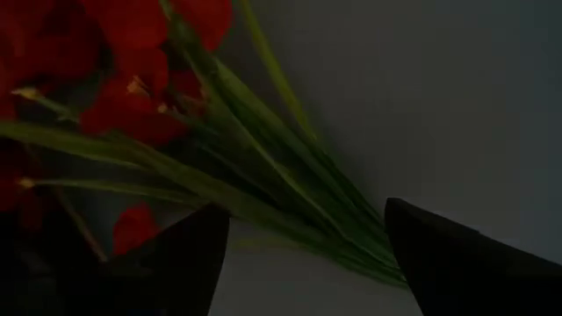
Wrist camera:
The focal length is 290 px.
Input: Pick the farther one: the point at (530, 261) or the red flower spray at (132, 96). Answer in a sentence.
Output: From the camera's viewpoint, the farther of the point at (530, 261) and the red flower spray at (132, 96) is the red flower spray at (132, 96).
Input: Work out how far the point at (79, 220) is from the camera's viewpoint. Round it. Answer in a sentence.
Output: The estimated depth of the point at (79, 220) from the camera is 5 inches.
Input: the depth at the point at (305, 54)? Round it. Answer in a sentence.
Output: From the lens, the point at (305, 54) is about 4 inches away.
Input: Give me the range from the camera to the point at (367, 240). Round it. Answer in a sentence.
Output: The range from the camera to the point at (367, 240) is 5 inches.
